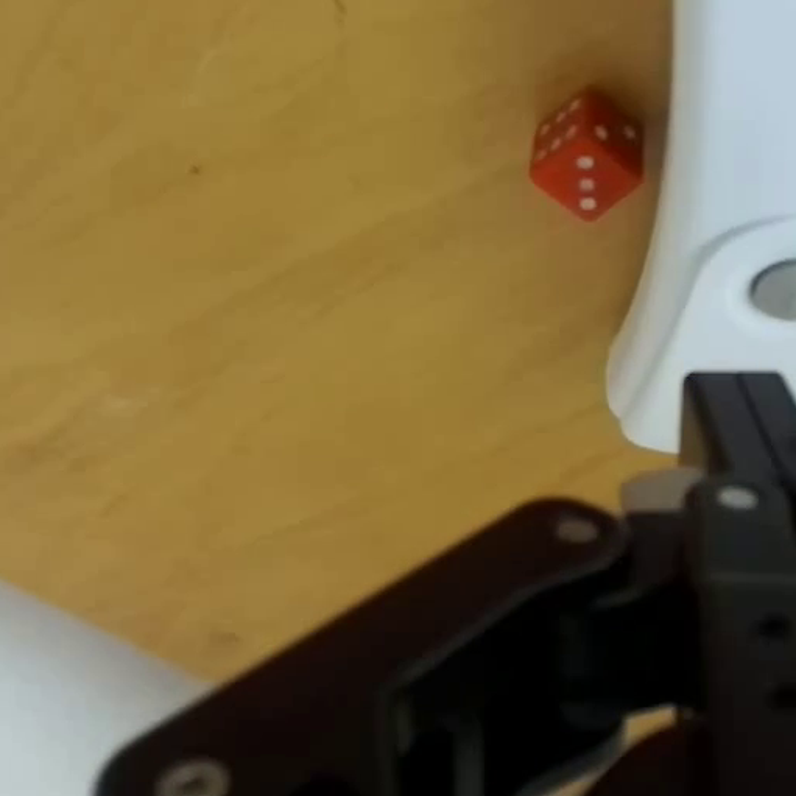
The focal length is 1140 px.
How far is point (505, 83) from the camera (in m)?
0.208
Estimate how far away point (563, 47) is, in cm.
20.1
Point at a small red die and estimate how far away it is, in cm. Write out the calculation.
Pixel: (589, 136)
Edges: (550, 194), (627, 116)
Apparent size = sqrt((627 - 550)**2 + (194 - 116)**2) = 110 px
True size ~ 2.0 cm
Depth = focal length * true size / apparent size = 1140 * 2.0 / 110 = 20.7 cm
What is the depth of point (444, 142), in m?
0.219
